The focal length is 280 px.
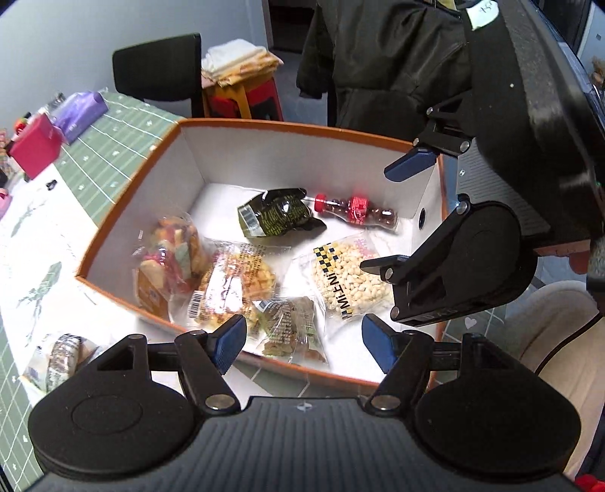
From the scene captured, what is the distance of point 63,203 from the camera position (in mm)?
409

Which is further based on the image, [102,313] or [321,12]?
[321,12]

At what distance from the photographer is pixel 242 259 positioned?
289mm

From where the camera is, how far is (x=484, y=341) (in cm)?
8.2

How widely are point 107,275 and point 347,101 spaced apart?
1.980 feet

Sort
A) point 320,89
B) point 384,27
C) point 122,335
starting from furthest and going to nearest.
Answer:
point 320,89
point 384,27
point 122,335

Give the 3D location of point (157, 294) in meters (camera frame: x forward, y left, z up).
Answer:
(0.262, 0.152, -0.043)

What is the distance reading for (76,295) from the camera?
31.0 centimetres

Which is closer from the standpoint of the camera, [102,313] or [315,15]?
[102,313]

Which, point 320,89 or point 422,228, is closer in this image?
point 422,228

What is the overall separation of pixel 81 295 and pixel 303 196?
0.346 meters

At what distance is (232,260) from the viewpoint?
0.288 meters

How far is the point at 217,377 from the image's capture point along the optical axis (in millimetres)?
72

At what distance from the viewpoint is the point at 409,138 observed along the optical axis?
2.018 ft

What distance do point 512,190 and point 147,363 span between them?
15.2 cm

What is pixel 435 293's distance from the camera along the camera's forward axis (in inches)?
5.09

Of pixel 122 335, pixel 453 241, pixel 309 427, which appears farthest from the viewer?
pixel 122 335

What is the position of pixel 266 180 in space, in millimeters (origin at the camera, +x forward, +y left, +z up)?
(351, 48, 92)

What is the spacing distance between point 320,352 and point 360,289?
7.4 cm

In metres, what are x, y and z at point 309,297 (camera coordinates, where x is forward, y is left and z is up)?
(0.292, -0.005, -0.047)

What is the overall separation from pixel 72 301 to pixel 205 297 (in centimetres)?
24.6

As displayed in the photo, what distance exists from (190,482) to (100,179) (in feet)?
1.877

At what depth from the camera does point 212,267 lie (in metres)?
0.289
